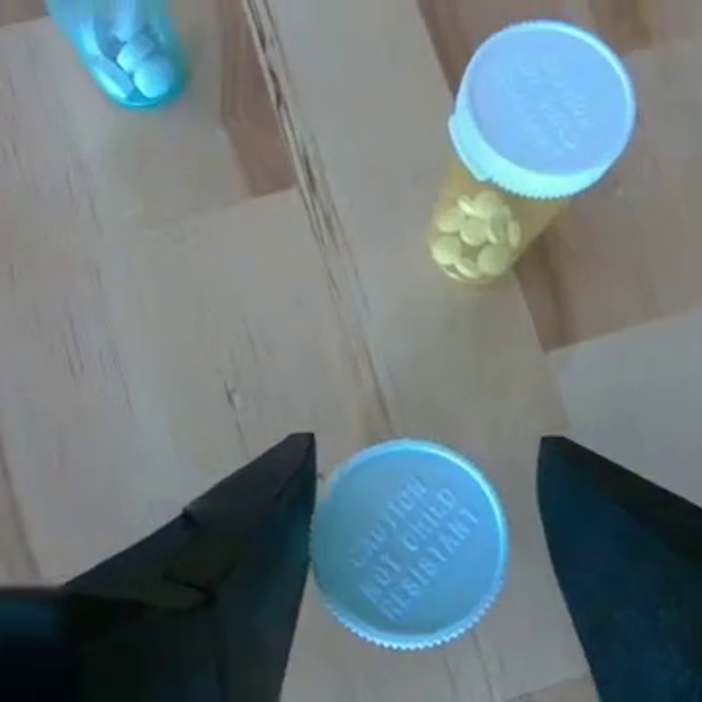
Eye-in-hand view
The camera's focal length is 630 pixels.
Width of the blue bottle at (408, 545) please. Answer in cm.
2.6 cm.
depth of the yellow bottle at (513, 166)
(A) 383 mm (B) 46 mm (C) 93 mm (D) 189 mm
C
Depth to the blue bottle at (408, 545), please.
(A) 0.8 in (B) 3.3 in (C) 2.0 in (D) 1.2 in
B
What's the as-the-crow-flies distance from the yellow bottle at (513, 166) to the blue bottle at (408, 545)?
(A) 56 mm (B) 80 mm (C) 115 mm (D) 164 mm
A
